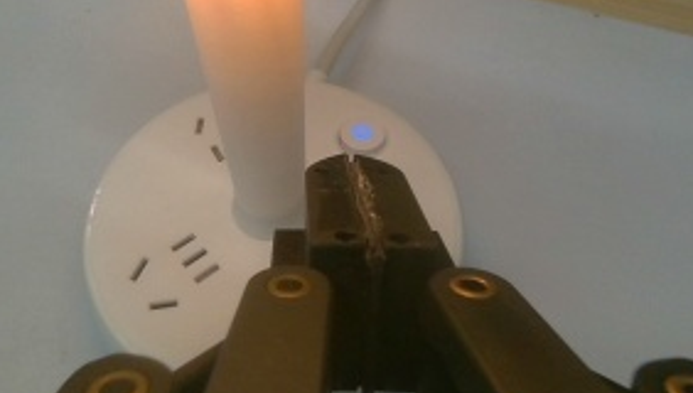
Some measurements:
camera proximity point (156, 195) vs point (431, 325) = point (431, 325)
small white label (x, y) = Not in frame
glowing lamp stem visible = Yes
